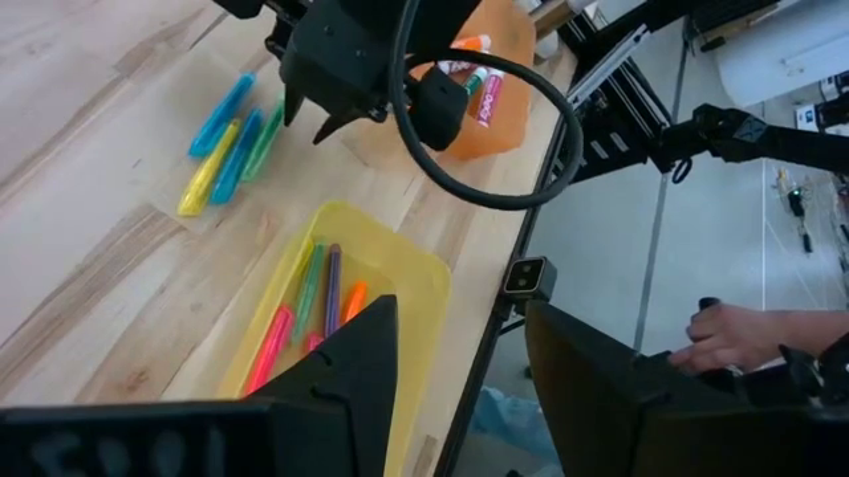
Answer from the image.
> For someone facing the camera, would it be right to tell them the neon pink marker at [484, 107] is on their right compared to the green marker at [263, 143]?
no
> Judged from the camera's view, is the sentence 'the yellow marker at [195, 194] is not on the gripper's left' false or true?
false
> If you trim the photo inward from its right edge, which gets cut off first, the green marker at [263, 143] or the neon pink marker at [484, 107]?
the neon pink marker
> Suppose you tipped the photo onto its side so its top edge faced right. Which of the neon pink marker at [484, 107] or the yellow marker at [195, 194] would sit nearer the right edge?
the neon pink marker
> If someone crossed the yellow marker at [195, 194] over to the gripper's opposite side, would it move right or left as seen by the camera?
right
